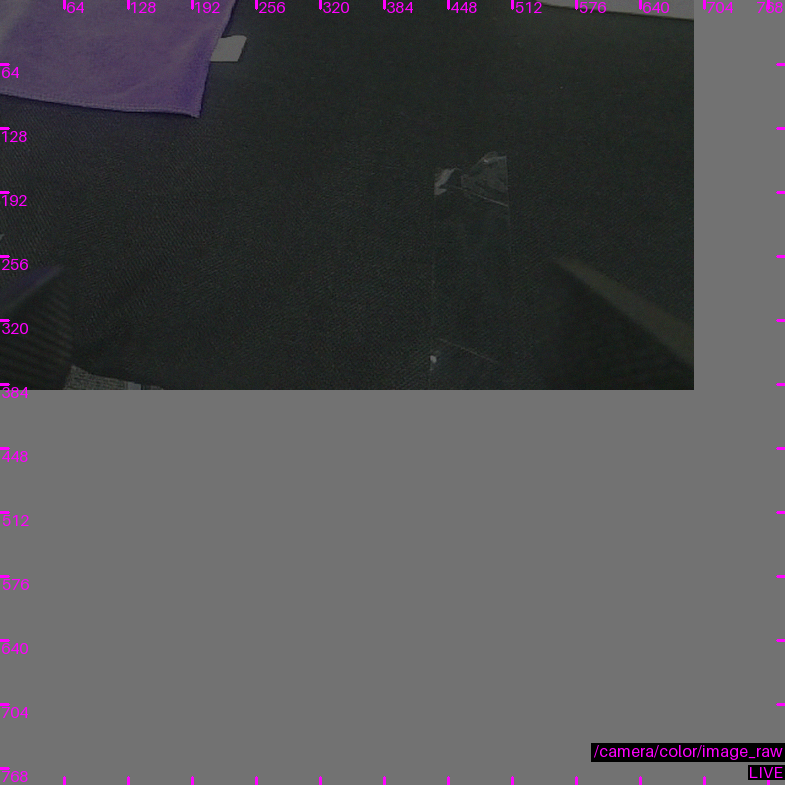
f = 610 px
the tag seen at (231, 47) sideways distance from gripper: Left 44 mm
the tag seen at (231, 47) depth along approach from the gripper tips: 343 mm
